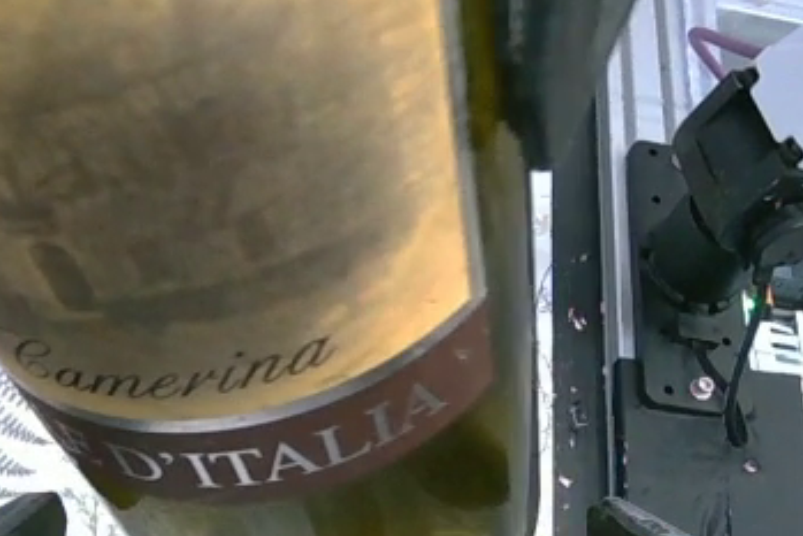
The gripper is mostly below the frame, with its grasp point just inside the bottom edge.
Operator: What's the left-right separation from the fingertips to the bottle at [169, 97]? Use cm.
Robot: Left: 1.1 centimetres
